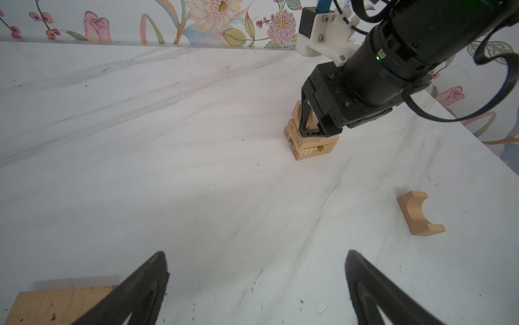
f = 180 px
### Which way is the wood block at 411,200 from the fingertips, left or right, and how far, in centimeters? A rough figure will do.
Should be 26 cm right.

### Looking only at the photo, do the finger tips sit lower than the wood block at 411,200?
Yes.

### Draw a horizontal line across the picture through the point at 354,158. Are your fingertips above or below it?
The fingertips appear below the point at 354,158 in the picture.

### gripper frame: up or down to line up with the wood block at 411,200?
You'd move down.

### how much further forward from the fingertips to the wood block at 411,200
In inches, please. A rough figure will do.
Something like 7 in.

